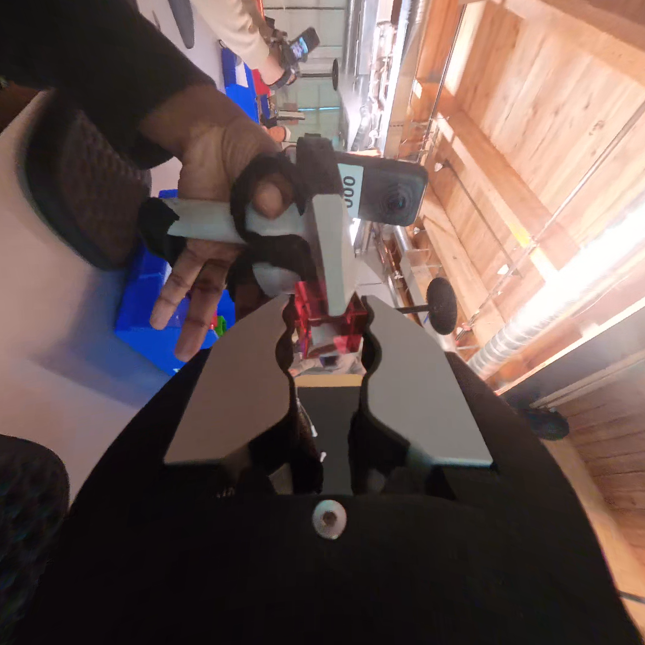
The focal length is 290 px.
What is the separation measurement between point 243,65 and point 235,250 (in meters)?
1.519

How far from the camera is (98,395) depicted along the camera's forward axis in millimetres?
278

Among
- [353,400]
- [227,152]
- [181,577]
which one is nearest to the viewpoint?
[181,577]

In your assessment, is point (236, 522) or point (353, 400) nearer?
point (236, 522)

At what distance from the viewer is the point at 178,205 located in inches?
6.77

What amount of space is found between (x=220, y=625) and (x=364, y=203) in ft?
0.754

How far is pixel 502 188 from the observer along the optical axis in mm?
3009

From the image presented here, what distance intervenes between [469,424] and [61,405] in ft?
0.963

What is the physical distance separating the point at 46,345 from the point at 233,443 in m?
0.247

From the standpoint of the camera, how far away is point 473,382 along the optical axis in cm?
8.2

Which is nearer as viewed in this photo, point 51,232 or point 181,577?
point 181,577

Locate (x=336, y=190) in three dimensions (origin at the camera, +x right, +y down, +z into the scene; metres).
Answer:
(0.007, -0.059, 0.129)

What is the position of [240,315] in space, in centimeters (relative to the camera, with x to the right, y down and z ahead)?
(-4.5, -0.4, 16.5)

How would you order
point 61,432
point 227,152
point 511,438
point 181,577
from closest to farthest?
point 181,577
point 511,438
point 227,152
point 61,432

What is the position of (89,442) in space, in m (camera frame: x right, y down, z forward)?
(-0.201, 0.104, 0.263)

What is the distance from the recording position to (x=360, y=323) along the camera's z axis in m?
0.117

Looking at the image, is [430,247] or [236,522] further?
[430,247]

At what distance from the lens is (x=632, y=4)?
196.2 cm

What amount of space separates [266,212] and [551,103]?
12.706ft

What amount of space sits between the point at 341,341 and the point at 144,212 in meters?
0.141

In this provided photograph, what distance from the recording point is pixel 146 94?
181 mm

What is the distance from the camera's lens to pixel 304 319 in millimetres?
118

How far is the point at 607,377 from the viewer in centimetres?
223.3
